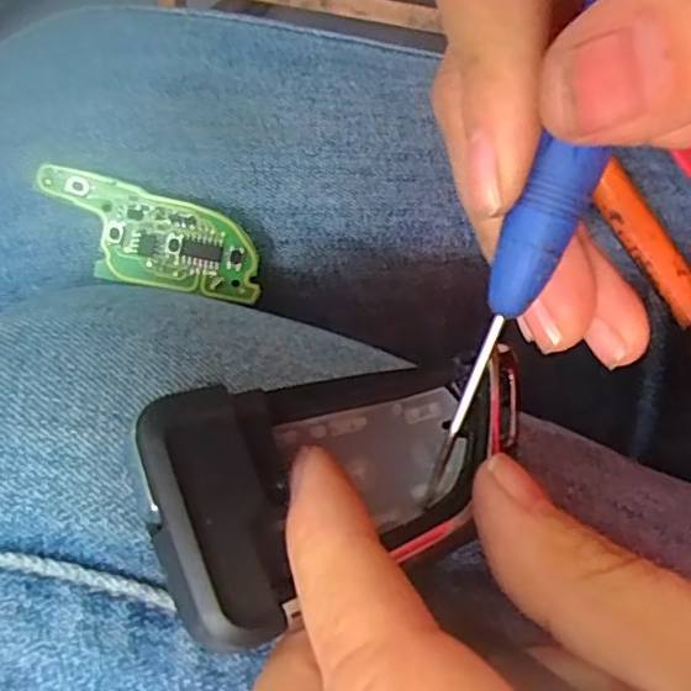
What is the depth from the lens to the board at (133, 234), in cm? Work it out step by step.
Edge pixels: (37, 188), (256, 248)
Actual size parallel to the image plane ≈ 5.3 cm
Size in the image = √((256 − 37)² + (248 − 188)²) = 227 px
Focal length ≈ 700 px
Distance = focal length × actual size ÷ size in the image = 700 × 5.3 ÷ 227 = 16.3 cm
